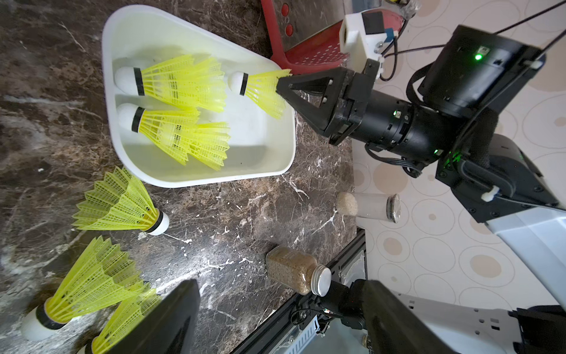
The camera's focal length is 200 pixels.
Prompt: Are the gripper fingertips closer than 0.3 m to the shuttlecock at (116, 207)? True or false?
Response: True

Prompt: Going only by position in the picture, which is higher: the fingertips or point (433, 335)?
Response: The fingertips

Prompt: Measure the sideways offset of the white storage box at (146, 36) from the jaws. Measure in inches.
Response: 5.4 to the left

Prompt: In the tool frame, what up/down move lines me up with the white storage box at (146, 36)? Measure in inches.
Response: 4.6 up

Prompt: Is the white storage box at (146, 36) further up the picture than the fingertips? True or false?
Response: True

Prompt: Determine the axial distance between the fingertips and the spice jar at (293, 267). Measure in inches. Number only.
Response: 6.6

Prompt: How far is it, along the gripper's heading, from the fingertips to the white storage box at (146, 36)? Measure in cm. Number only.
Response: 18.1

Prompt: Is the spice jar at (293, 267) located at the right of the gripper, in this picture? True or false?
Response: True

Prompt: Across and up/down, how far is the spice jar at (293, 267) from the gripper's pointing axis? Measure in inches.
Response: 0.9 to the right; 7.4 down

